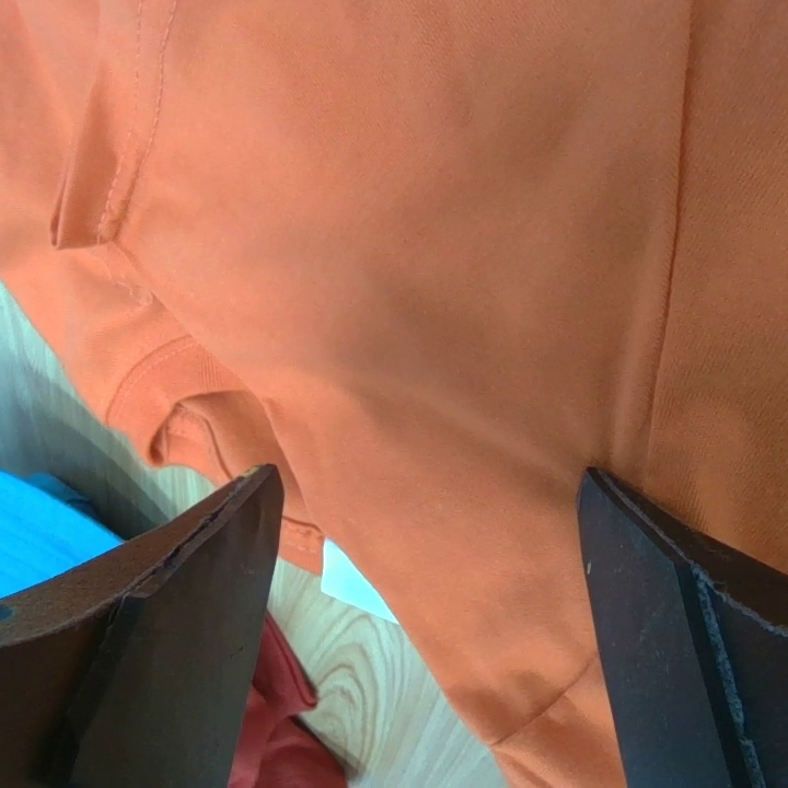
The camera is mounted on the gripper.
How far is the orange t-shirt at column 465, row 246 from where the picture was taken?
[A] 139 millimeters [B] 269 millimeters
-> A
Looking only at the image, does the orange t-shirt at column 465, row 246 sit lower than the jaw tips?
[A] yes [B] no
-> B
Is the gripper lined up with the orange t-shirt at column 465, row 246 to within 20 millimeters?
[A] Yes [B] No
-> B
